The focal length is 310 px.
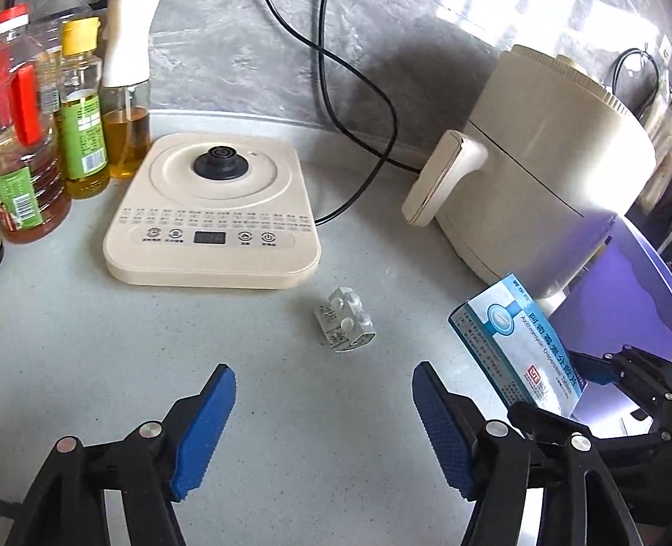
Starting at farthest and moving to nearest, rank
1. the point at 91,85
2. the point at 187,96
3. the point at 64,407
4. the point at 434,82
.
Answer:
the point at 434,82 → the point at 187,96 → the point at 91,85 → the point at 64,407

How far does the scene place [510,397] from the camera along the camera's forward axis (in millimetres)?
151

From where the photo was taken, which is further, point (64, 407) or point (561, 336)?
point (561, 336)

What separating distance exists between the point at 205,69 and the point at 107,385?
33.7cm

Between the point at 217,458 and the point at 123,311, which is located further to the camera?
the point at 123,311

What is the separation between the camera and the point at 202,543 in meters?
0.11

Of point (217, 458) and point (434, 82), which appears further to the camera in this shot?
point (434, 82)

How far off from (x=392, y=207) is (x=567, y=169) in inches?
8.51

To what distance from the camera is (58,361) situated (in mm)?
142

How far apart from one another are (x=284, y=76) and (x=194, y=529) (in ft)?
1.39

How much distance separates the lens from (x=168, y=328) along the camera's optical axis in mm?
190

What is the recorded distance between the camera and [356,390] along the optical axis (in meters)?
0.20

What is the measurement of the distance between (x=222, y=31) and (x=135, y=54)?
104 mm

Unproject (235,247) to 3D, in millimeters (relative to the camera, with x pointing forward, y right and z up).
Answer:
(222, -73, 19)

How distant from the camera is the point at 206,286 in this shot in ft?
0.68

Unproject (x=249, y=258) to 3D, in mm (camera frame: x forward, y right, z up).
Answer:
(218, -61, 10)

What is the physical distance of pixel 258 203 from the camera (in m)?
0.26

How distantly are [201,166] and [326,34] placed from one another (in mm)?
210

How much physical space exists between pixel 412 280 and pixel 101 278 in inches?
10.83

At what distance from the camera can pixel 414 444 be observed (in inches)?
7.31

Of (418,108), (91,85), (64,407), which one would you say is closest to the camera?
(64,407)

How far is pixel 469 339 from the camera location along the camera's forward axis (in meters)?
0.17

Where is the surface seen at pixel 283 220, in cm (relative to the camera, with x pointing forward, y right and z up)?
(25.7, -4.3, 4.4)
